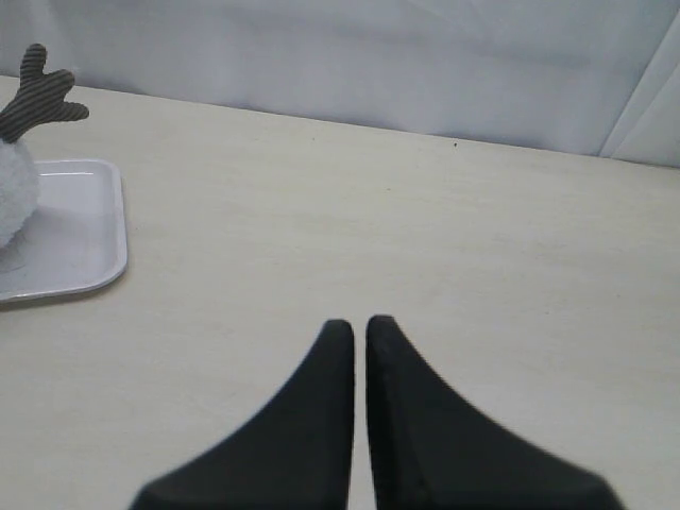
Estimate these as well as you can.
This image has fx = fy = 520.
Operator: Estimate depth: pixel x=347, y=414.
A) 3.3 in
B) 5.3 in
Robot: A
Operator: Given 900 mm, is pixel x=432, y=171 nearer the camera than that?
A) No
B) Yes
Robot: B
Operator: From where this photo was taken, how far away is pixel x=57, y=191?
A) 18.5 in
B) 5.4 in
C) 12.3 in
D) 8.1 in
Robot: A
